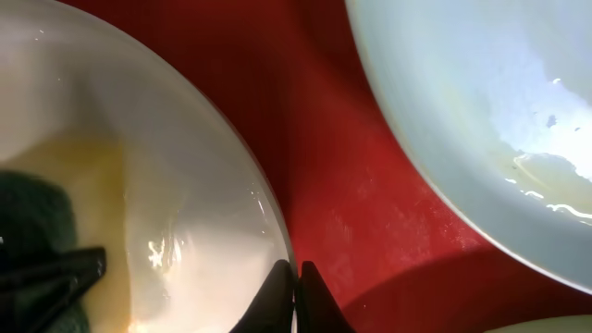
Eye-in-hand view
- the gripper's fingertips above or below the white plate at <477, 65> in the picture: Below
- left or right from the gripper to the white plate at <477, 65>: Right
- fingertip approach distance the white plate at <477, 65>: 0.4 in
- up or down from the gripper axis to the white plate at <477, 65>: Up
